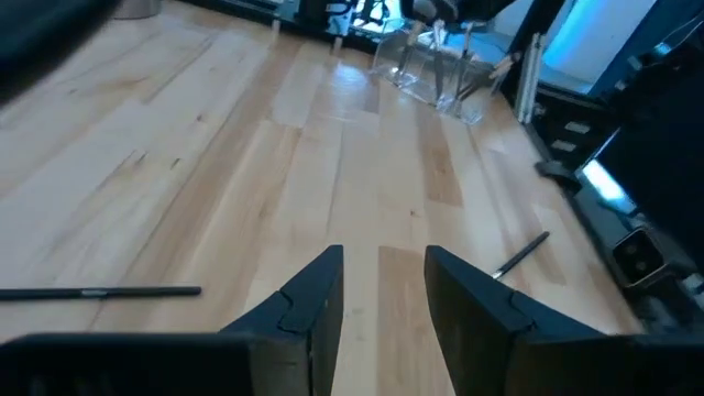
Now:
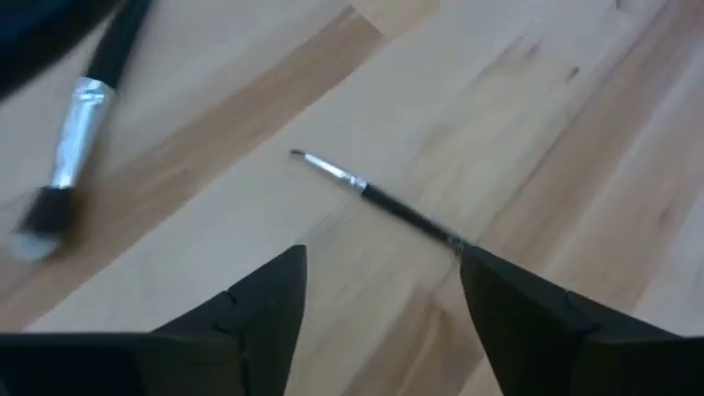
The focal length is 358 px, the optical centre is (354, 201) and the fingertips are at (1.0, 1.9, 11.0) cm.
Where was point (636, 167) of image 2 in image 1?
[235, 195]
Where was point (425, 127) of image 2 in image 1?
[53, 233]
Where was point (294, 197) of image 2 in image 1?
out of view
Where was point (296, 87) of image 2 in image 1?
out of view
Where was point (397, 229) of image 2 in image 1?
[37, 308]
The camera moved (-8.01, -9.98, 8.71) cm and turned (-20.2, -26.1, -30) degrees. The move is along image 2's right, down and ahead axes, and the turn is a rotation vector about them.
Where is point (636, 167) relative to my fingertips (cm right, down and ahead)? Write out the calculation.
In image 1: (235, 195)
Lens distortion: small
Corrected for the turn = (235, 195) rotated by (20.2, 26.1, 30) degrees = (449, 49)
Shift in x = 449 - 636 = -187 px
Pixels from centre = 449 - 354 = 95 px
Depth = (focal length * move right - pixels from centre * move ahead) / shift = (358 * (-8.01) - 95 * 8.71) / (-187) = (-2867.58 - 827.45) / (-187) = -3695.03 / (-187) = 19.8 cm
Right of the camera ≈ 15.8 cm
Down from the camera ≈ -1.9 cm
Offset = (right, down, depth) - fingertips = (15.8, -1.9, 19.8) - (1.0, 1.9, 11.0) = (14.8, -3.8, 8.8) cm
Between the fingers? no
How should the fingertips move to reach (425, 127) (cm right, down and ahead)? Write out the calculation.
In image 1: (53, 233)
Lens distortion: small
Corrected for the turn = (53, 233) rotated by (20.2, 26.1, 30) degrees = (297, 17)
Shift in x = 297 - 425 = -128 px
Pixels from centre = 297 - 354 = -57 px
Depth = (focal length * move right - pixels from centre * move ahead) / shift = (358 * (-8.01) - (-57) * 8.71) / (-128) = (-2867.58 - (-496.47)) / (-128) = -2371.11 / (-128) = 18.5 cm
Right of the camera = (x - centre x) * depth / focal length = (425 - 354) * 18.5 / 358 = 3.7 cm
Down from the camera = (y - centre y) * depth / focal length = (127 - 201) * 18.5 / 358 = -3.8 cm
Offset = (right, down, depth) - fingertips = (3.7, -3.8, 18.5) - (1.0, 1.9, 11.0) = (2.7, -5.7, 7.5) cm
Between the fingers? no
